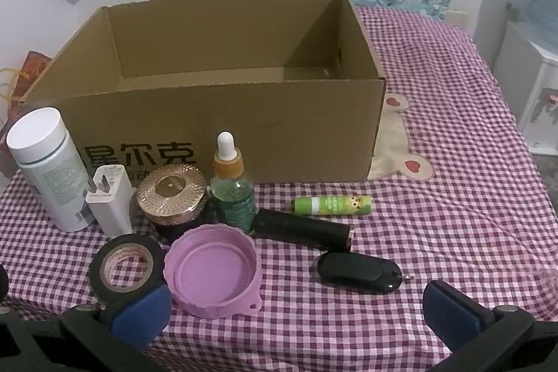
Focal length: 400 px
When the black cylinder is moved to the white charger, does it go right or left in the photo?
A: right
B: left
B
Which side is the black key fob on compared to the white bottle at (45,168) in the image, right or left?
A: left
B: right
B
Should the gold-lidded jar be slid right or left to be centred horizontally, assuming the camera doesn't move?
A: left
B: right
B
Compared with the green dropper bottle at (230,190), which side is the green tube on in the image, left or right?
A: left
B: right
B
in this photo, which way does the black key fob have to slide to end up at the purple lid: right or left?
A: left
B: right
A
